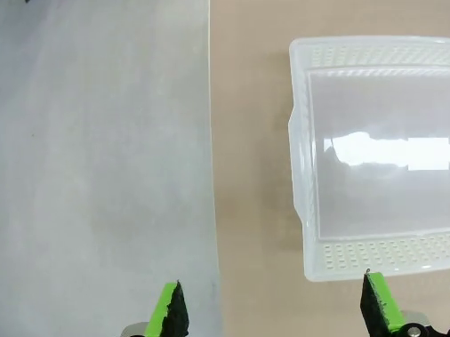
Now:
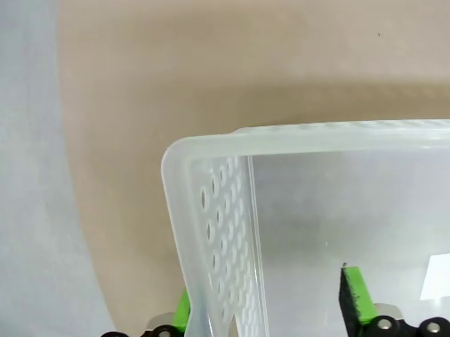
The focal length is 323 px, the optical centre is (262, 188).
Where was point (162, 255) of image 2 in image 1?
[259, 139]
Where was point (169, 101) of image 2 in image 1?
[272, 57]
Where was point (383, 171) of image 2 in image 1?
[374, 90]
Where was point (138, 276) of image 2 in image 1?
[241, 156]
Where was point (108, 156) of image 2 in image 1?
[236, 84]
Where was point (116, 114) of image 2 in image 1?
[243, 63]
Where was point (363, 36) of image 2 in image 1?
[358, 30]
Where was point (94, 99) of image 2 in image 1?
[231, 55]
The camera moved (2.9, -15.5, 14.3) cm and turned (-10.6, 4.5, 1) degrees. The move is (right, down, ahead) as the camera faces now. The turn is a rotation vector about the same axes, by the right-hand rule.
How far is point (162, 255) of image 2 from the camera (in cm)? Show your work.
Match in image 1: (259, 139)
Lens distortion: too large to triangulate
Estimated depth ≈ 18.5 cm
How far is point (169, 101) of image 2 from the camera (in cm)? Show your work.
Match in image 1: (272, 57)
Lens distortion: too large to triangulate
Estimated depth ≈ 15.3 cm
